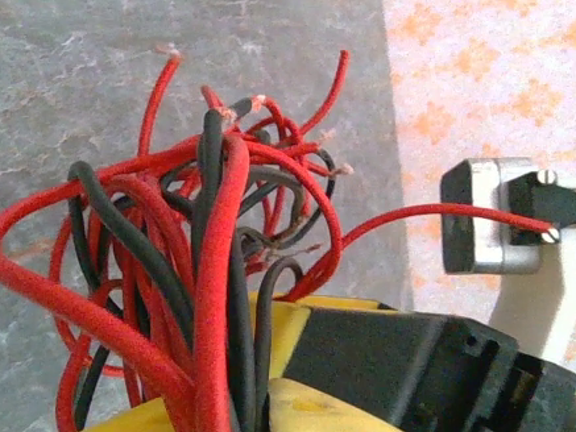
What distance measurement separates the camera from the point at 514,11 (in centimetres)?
68.4

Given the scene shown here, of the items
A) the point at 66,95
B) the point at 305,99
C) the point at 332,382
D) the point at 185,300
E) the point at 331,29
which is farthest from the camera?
the point at 331,29

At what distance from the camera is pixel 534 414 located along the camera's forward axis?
0.466ft

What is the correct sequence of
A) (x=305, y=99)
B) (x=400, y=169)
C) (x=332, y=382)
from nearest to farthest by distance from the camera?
(x=332, y=382) → (x=305, y=99) → (x=400, y=169)

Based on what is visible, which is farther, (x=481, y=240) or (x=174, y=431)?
(x=481, y=240)

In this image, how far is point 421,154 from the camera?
2.396ft

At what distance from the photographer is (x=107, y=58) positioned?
243 millimetres

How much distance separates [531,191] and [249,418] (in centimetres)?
14.0

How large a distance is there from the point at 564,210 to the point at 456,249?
1.56 inches

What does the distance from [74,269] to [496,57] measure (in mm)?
638

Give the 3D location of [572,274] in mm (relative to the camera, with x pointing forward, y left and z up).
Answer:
(173, -90, -19)

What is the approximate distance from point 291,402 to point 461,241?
5.19 inches

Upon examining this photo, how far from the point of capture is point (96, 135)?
0.759 feet

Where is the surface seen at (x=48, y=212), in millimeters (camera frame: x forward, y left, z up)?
(203, 98, 1)

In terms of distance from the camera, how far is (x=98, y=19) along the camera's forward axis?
23.9 centimetres

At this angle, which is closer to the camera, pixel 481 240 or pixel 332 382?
pixel 332 382

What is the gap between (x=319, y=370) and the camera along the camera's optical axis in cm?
14.1

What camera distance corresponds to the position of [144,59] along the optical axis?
0.266 metres

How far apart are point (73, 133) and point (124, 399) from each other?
12.2 cm

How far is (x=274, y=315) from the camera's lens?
0.152 meters

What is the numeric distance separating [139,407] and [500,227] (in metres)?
0.144

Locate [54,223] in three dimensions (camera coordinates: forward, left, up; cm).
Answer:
(20.5, 9.6, -0.3)

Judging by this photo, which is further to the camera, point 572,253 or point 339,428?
point 572,253
